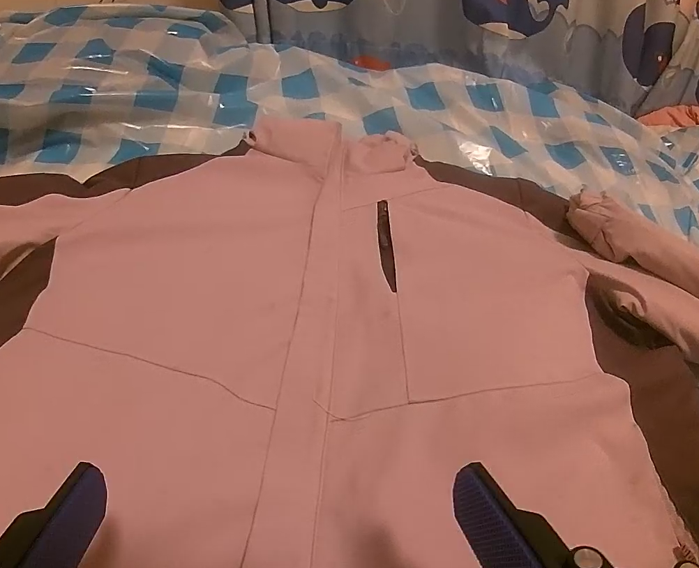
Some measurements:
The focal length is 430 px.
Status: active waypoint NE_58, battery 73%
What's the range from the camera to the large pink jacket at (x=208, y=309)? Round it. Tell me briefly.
27cm.

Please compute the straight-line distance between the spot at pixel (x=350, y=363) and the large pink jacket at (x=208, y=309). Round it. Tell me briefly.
About 10cm.

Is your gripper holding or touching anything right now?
The gripper's fingers are open and holding nothing, though I can't tell whether they are touching the garment below.

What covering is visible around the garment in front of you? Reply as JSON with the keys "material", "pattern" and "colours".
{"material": "shiny plastic-like sheet", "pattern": "checked", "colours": ["blue", "white"]}

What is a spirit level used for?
A spirit level is used to check whether a surface is perfectly horizontal or vertical.

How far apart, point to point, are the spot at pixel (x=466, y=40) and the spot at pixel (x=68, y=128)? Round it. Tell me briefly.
Just about 78cm.

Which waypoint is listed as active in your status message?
The active waypoint is NE_58.

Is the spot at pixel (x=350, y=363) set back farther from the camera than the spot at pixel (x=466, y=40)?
No.

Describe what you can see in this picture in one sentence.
A pink jacket with dark panels and a chest zip is spread out flat, with a shiny checked plastic sheet and a patterned fabric behind it, and two dark gripper fingers at the bottom edge.

